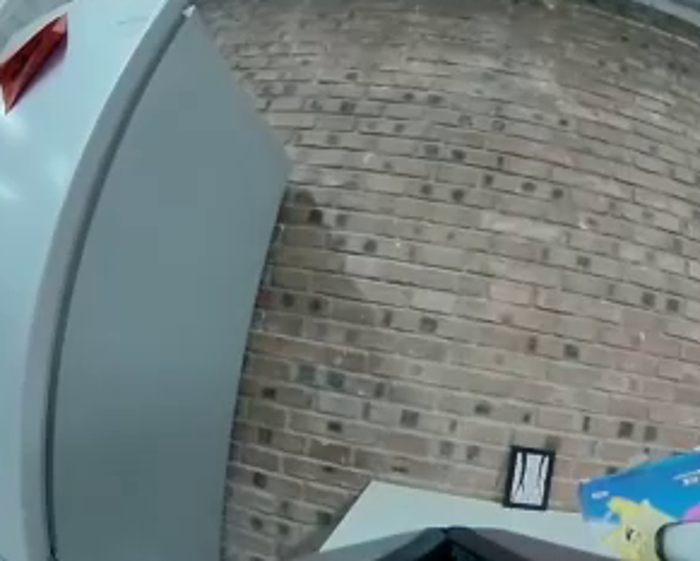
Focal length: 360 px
range to the box at pixel (650, 492): 141 millimeters
distance camera to point (333, 355): 911 millimeters
point (337, 282) depth: 955 millimeters
line length point (128, 369) to the box at pixel (650, 492): 667 millimeters
